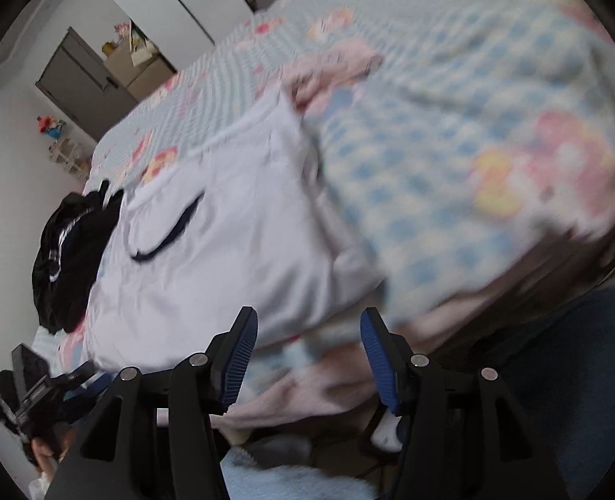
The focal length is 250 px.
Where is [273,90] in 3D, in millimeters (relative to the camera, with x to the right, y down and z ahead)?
(-45, -213, 280)

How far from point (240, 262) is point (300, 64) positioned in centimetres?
33.4

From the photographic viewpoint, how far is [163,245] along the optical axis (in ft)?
0.869

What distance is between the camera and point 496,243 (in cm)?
11.3

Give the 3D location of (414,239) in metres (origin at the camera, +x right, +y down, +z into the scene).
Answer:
(0.066, -0.007, 0.142)

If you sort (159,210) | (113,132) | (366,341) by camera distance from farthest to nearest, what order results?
(113,132) > (159,210) > (366,341)

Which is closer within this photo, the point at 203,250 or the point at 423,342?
the point at 423,342

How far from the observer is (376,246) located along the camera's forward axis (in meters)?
0.154

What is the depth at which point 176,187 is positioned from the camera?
32.4 cm

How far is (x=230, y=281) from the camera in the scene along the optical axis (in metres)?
0.180

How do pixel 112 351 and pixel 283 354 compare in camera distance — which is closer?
pixel 283 354

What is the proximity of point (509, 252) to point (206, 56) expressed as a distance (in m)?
1.250

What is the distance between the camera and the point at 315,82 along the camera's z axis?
0.282 m

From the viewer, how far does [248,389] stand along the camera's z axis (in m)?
0.171

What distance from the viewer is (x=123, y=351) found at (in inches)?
8.37

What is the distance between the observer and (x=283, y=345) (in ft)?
0.518

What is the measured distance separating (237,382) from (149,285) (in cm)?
22.9

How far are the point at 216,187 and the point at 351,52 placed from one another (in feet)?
0.964

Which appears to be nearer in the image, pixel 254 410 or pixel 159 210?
pixel 254 410

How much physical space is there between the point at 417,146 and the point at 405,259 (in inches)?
3.51

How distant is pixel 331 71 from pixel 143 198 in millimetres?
380

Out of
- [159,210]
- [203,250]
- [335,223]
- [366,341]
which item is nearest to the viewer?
[366,341]

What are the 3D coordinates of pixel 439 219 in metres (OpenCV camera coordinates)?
(0.082, -0.019, 0.137)
